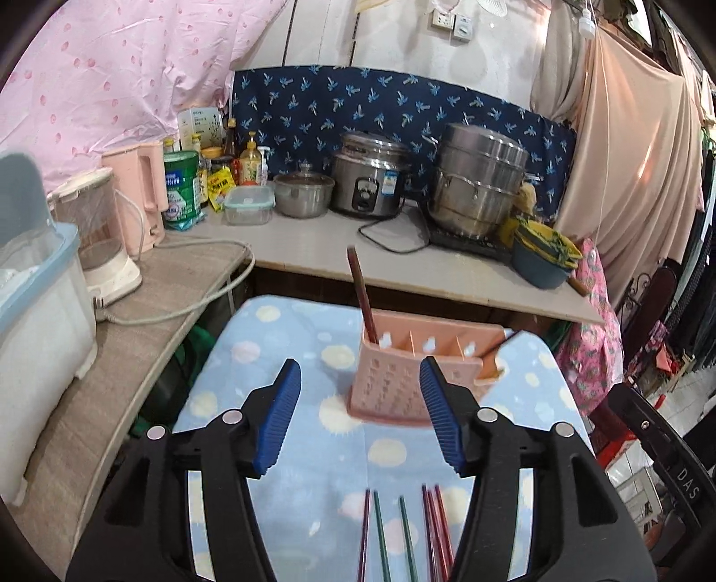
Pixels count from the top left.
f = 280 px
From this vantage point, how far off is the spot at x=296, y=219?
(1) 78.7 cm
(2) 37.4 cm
1

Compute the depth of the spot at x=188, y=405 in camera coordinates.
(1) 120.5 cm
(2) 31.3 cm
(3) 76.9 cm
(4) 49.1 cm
2

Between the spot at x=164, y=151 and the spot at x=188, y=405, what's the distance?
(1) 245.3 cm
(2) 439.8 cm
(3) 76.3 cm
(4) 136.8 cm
3

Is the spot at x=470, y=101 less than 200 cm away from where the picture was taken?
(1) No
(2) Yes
2

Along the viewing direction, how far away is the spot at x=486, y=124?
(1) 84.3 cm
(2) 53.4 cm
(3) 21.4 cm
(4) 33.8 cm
1

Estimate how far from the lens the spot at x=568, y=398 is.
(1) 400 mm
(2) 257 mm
1

